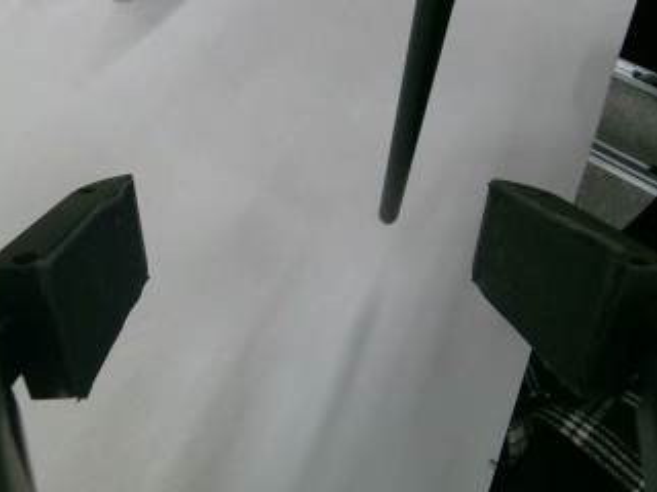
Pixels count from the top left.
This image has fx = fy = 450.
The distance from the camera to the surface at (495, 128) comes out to 27.6 cm.
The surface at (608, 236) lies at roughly 8.0 cm from the camera.
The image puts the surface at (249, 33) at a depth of 26.7 cm.
